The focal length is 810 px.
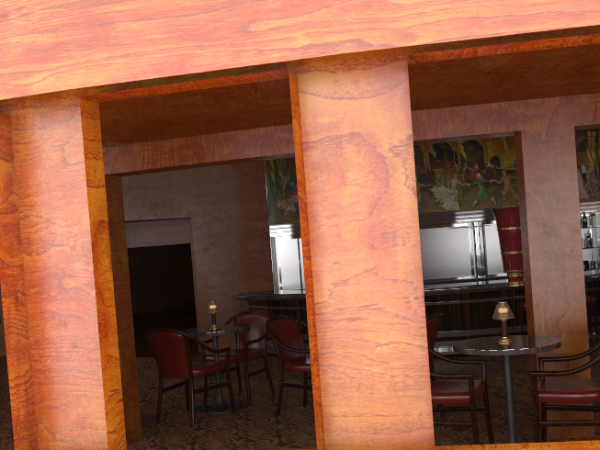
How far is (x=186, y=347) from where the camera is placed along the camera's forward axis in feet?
21.7

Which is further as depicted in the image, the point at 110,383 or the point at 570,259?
the point at 570,259

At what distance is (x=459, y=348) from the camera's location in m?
4.89

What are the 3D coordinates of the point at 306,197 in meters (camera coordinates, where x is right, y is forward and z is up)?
(0.02, 3.14, 0.10)

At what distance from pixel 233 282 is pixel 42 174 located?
1108 cm

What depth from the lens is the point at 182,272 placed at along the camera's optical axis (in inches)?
1098

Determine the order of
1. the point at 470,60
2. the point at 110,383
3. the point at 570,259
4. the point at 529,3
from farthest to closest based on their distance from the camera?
the point at 570,259 > the point at 470,60 > the point at 110,383 > the point at 529,3

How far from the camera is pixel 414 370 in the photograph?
3.06 metres

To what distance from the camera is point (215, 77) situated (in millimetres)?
3219

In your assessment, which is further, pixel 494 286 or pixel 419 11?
pixel 494 286

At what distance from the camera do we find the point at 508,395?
4972 millimetres

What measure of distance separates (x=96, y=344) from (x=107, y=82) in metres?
1.07

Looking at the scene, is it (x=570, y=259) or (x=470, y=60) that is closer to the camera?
(x=470, y=60)

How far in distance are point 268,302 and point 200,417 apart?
6.76m

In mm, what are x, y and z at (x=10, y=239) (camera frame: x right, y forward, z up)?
(-1203, 3361, -59)

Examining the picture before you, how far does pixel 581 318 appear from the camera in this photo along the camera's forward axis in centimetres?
538

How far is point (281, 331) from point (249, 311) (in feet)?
3.56

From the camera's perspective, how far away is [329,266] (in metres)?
3.12

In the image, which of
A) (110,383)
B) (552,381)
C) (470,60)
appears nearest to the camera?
(110,383)

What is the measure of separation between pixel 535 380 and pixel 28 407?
2850mm

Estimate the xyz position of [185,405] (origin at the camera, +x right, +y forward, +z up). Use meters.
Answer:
(-1.07, 7.50, -1.68)

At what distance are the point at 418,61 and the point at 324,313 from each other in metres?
1.00

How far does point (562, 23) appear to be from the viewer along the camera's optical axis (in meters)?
2.80
